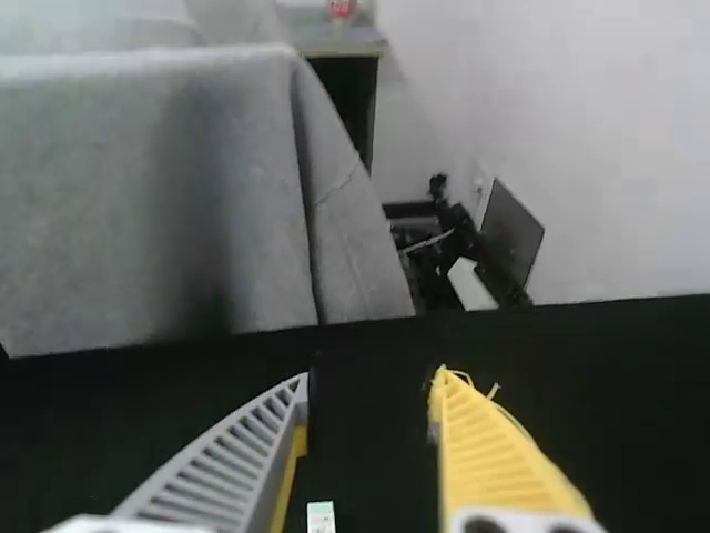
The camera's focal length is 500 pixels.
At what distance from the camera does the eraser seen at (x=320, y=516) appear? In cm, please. 30.7 centimetres
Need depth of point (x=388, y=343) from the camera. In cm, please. 42.0 centimetres
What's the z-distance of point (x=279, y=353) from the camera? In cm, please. 41.0 centimetres
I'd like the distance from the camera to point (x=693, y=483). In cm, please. 33.8 centimetres
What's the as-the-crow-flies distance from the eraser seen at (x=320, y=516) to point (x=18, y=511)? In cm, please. 18.9 centimetres
